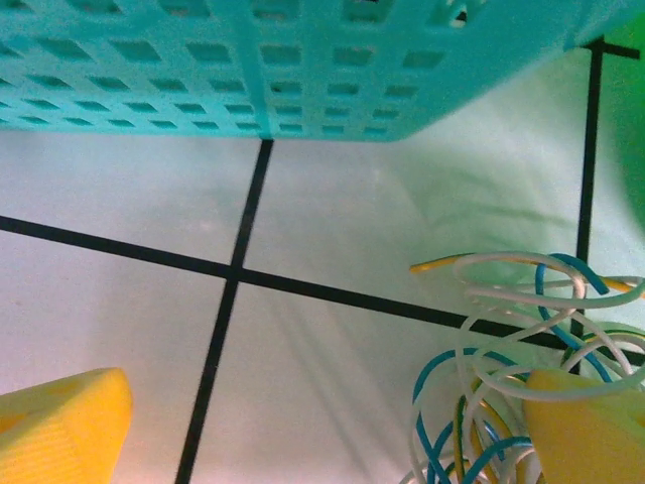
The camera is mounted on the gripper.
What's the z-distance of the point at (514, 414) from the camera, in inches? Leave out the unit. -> 4.2
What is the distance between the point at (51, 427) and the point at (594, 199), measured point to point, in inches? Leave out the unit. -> 5.8
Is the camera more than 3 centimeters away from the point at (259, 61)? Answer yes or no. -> yes
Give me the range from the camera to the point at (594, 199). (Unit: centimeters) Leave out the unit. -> 12.2
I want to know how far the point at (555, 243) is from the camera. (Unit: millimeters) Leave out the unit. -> 118
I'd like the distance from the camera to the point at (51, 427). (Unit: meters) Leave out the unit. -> 0.068
